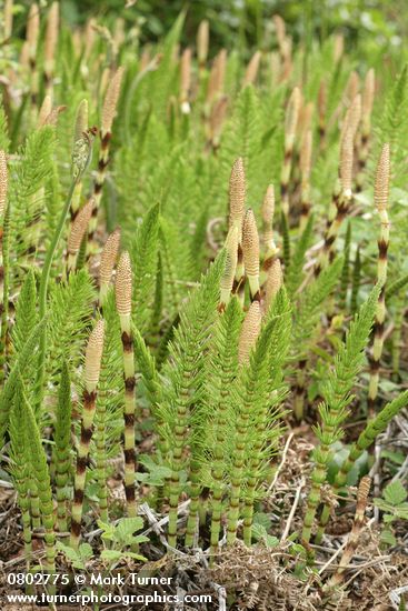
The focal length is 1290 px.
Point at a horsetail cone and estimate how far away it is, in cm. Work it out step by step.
Pixel: (381, 271)
Endpoints: (370, 416), (386, 144)
Apparent size = sqrt((386 - 370)^2 + (416 - 144)^2) = 272 px
Physical size ≈ 32.4 cm
Distance from the camera = focal length * physical size / apparent size = 1290 * 32.4 / 272 = 153.7 cm
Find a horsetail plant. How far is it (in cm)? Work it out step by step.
Pixel: (187, 382)
Endpoints: (169, 544), (222, 253)
Apparent size = sqrt((222 - 169)^2 + (544 - 253)^2) = 296 px
Physical size ≈ 32.6 cm
Distance from the camera = focal length * physical size / apparent size = 1290 * 32.6 / 296 = 142.1 cm
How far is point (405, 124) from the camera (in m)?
1.914
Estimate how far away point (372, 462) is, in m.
1.700
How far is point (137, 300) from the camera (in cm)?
155.7
